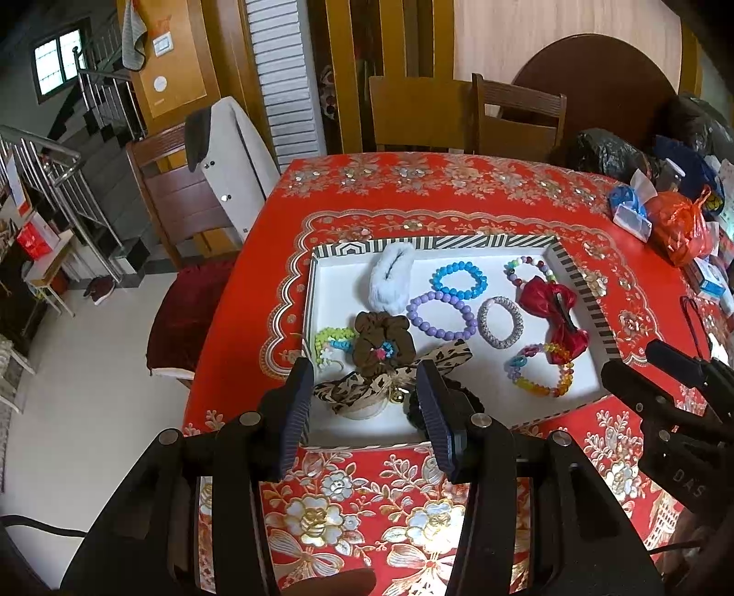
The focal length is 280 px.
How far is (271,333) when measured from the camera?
30.0 cm

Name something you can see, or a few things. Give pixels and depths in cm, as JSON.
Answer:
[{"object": "striped tray", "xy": [574, 271], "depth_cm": 28.6}, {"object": "leopard bow", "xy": [367, 383], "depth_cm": 22.7}]

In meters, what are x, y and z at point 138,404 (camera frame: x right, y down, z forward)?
(-1.094, 0.506, 0.977)

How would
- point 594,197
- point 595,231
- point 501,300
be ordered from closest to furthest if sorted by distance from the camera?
point 501,300, point 595,231, point 594,197

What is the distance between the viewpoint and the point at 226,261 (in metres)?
0.86

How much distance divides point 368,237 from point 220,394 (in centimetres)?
27.6

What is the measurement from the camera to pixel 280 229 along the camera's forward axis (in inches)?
16.41

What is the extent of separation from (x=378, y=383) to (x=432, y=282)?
143 mm

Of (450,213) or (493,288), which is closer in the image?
(493,288)

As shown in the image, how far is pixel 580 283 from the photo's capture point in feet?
0.90

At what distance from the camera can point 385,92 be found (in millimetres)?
775

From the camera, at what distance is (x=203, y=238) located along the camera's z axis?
1.22 m

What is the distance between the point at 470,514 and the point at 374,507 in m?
0.19

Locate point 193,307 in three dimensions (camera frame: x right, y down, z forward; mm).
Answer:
(-507, 24, 733)

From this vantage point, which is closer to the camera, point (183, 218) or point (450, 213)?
point (450, 213)

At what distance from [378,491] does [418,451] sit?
4.9 centimetres

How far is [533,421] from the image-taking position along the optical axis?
21.3cm

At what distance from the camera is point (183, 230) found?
2.607ft
